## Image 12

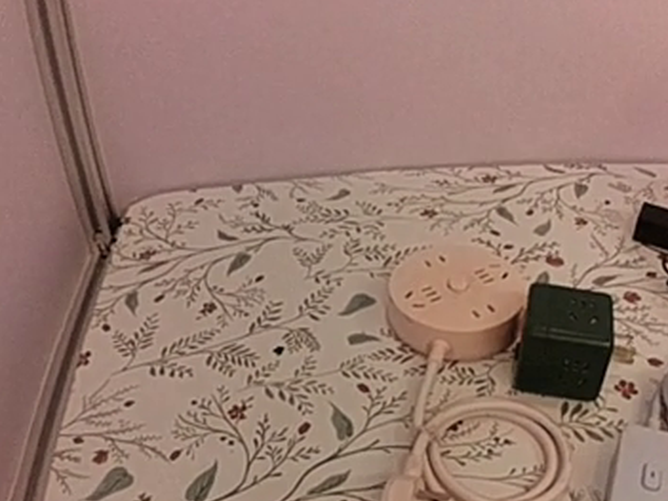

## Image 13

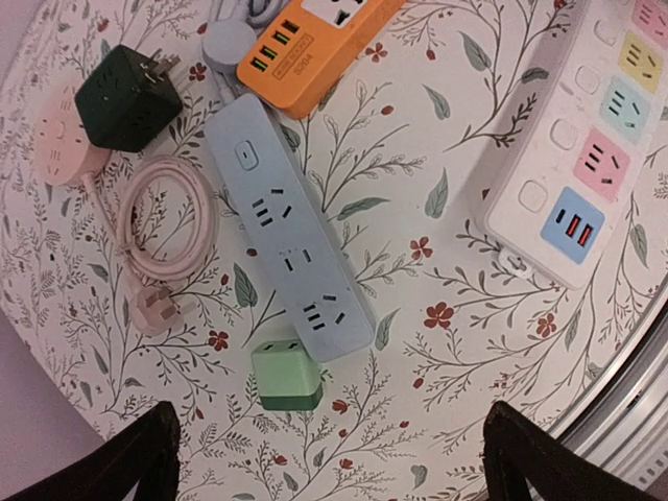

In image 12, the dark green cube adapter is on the right.
